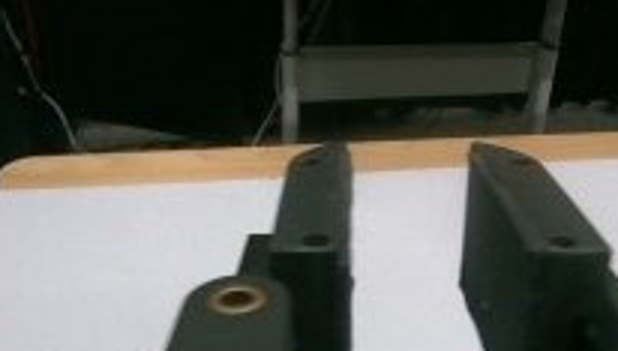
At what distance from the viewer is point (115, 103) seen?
2236 mm

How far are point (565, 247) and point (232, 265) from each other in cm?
30.4

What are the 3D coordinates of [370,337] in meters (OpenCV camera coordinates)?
(0.030, 0.080, 0.313)

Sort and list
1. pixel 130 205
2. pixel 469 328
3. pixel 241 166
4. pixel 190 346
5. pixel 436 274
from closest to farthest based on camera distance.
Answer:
pixel 190 346
pixel 469 328
pixel 436 274
pixel 130 205
pixel 241 166

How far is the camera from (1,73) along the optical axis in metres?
1.43

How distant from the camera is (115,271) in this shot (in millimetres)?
365

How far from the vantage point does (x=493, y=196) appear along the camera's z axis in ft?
0.31

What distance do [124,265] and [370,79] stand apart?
1.62 meters

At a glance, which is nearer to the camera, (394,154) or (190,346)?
(190,346)

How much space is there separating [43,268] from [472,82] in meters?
1.75

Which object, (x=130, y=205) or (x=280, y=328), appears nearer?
(x=280, y=328)

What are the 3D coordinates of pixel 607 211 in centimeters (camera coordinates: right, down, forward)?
(20.6, 2.5, 43.2)

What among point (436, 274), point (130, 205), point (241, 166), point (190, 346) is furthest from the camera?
point (241, 166)

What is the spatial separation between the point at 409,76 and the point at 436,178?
150.2 cm

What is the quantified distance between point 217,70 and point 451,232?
1861 mm

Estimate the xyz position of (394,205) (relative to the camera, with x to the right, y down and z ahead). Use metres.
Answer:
(0.059, 0.021, 0.438)

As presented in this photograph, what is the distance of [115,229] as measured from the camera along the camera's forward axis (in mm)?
406

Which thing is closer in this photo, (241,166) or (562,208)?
(562,208)

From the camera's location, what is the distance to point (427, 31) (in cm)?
243.8

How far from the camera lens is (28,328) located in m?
0.32

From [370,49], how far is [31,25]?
1.01 metres

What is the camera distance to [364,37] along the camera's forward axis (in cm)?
243.3

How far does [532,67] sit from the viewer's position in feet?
6.43
